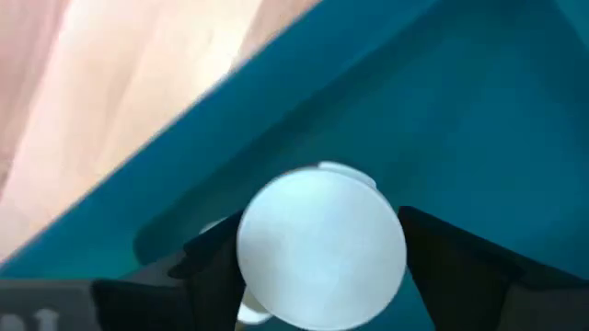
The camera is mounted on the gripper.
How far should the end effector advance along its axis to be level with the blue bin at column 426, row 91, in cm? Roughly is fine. 5 cm
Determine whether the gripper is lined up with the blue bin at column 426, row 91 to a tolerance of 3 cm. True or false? False
